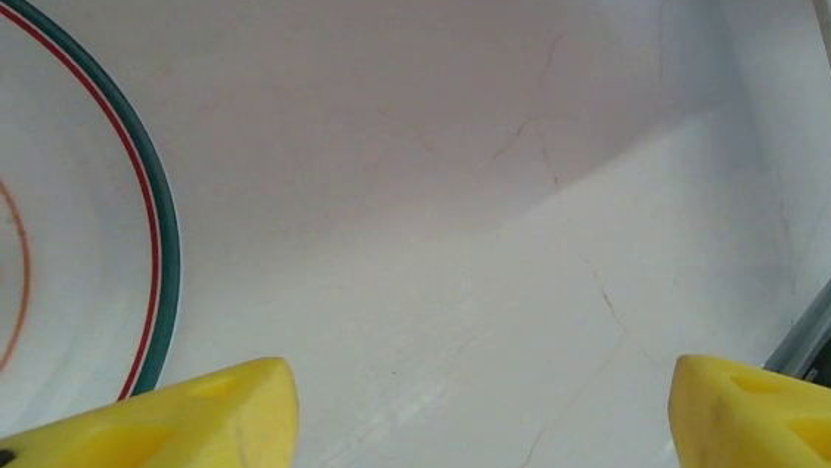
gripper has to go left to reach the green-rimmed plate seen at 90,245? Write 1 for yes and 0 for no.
1
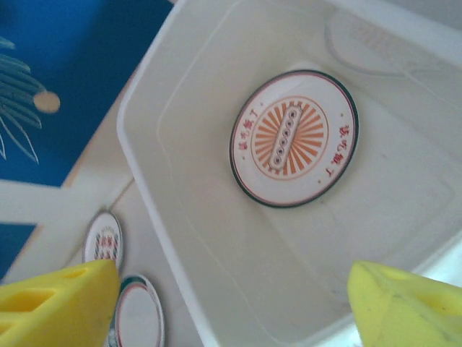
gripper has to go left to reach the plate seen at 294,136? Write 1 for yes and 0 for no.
0
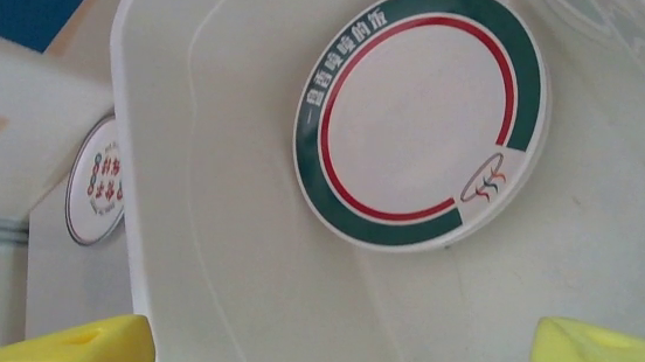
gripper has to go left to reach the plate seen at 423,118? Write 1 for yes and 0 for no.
0
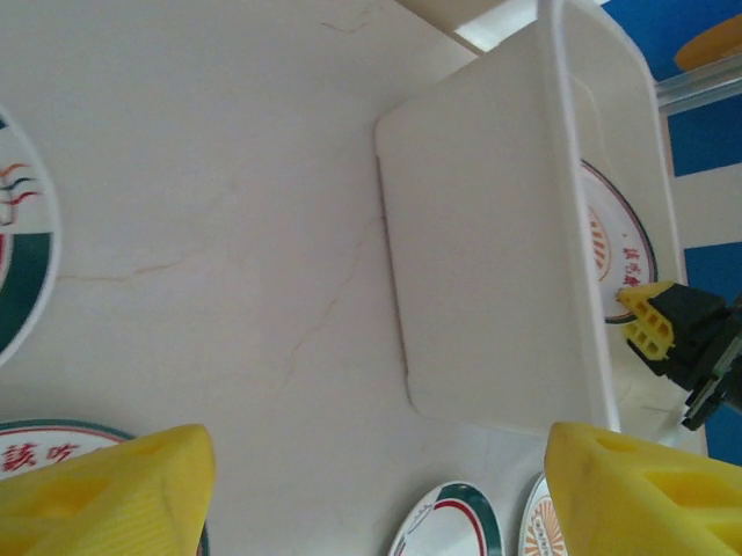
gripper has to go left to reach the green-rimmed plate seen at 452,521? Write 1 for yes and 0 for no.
0
